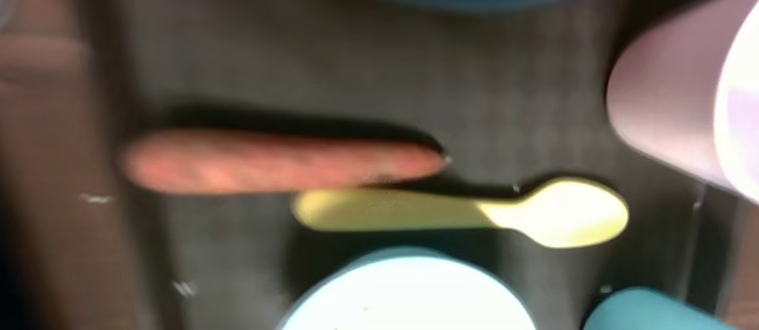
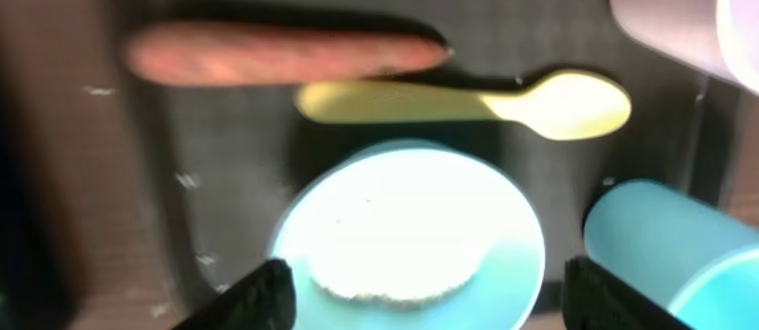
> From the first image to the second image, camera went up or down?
down
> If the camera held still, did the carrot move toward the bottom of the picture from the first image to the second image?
no
